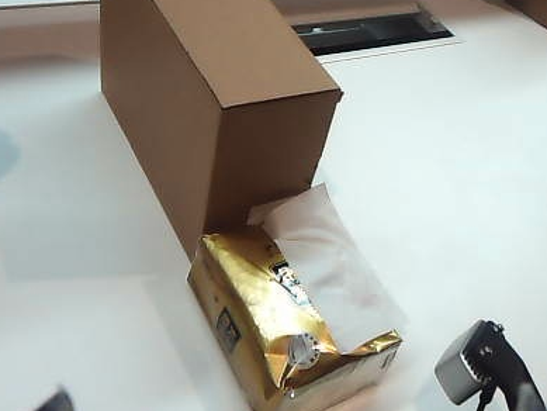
Estimate depth: the gold tissue pack @ (x=291, y=330). A rough figure will do. Don't use digits.
Answer: forty-three centimetres
Is pixel (x=540, y=24) nearer the camera than pixel (x=24, y=324) is? (Y/N)
Answer: N
How far is pixel (x=509, y=323) from me, looking through this camera? A rough figure will do. Don't use digits.
Answer: fifty-five centimetres
Estimate the real-world distance between the box @ (x=211, y=76) and the gold tissue pack @ (x=291, y=330). A rough figure will do. Don't use digits.
Answer: seventeen centimetres
I'm wondering how far pixel (x=509, y=323) is from pixel (x=352, y=68). A rough figure will do. Don't use digits.
Answer: thirty-seven centimetres
What is the depth value of pixel (x=352, y=68)? A rough figure will do. Don't use digits.
Answer: seventy-eight centimetres
Compute the norm of the vector from pixel (x=468, y=64) to pixel (x=24, y=324). A rough figure will do. Don't use digits.
Answer: sixty-four centimetres
Estimate how far from the lens the box @ (x=211, y=76) is. A rough figure will do. Don't use digits.
Answer: forty-two centimetres
